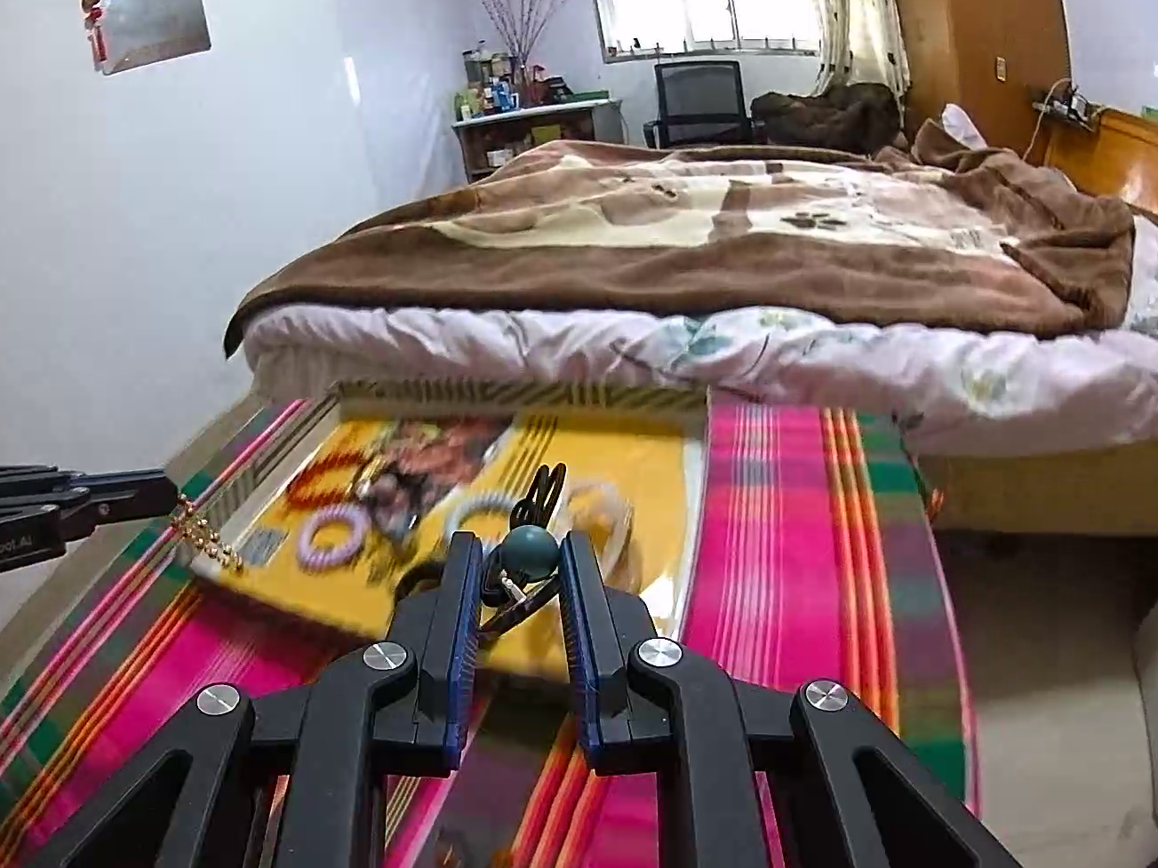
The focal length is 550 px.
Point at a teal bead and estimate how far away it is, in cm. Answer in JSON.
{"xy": [526, 552], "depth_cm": 11.8}
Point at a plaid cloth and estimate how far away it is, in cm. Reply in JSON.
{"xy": [818, 576], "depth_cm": 25.8}
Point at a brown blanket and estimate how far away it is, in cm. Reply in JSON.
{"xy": [946, 234], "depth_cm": 81.9}
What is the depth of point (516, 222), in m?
1.011
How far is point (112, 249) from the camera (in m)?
1.111
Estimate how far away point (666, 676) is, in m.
0.070
